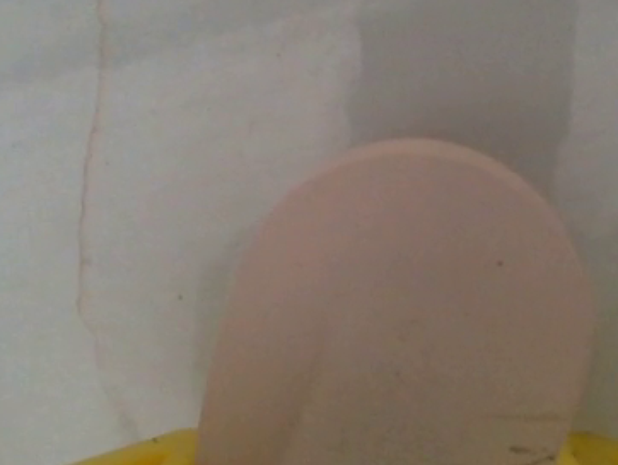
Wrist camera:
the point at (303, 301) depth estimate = 3.0 in
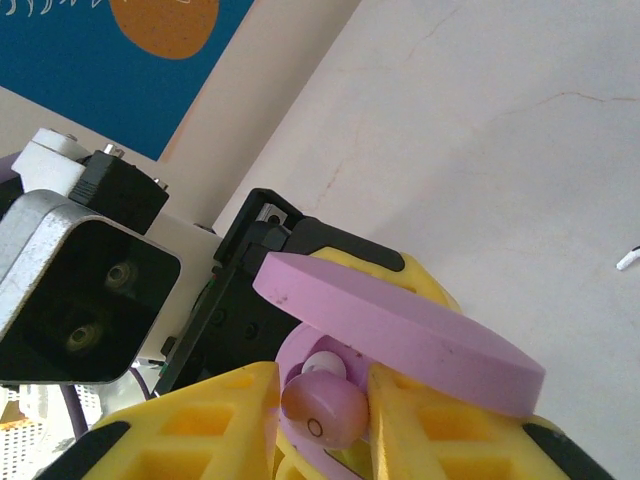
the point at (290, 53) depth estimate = 27.5 in
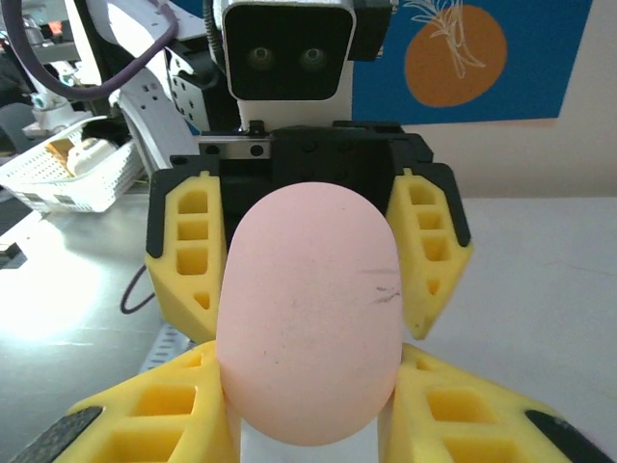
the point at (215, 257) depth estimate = 5.1 in
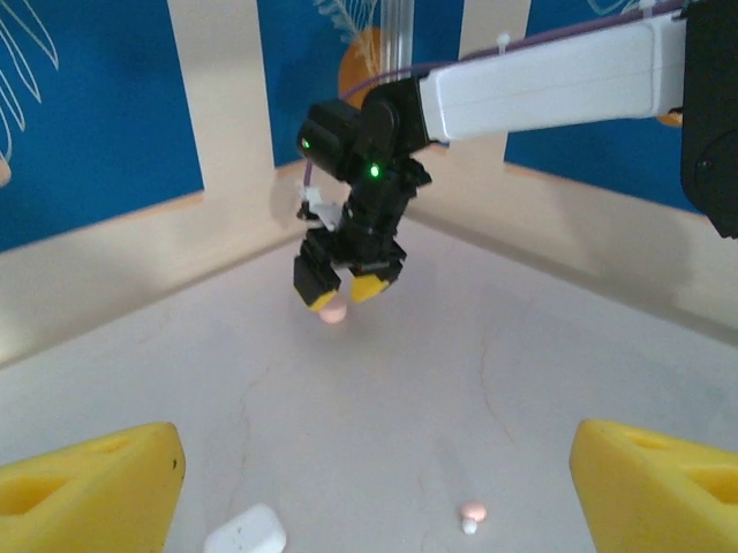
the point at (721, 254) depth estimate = 23.6 in
